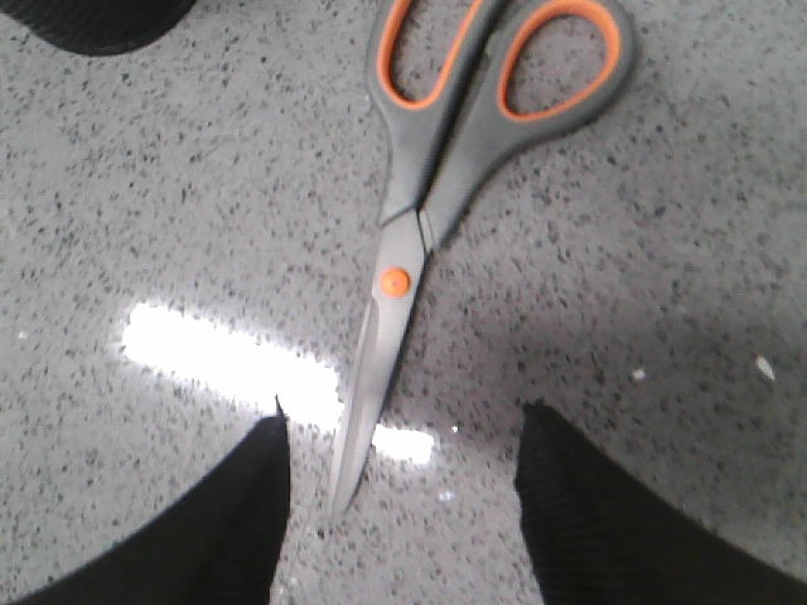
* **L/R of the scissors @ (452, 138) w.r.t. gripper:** Right.
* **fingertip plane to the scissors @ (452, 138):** 105 mm.
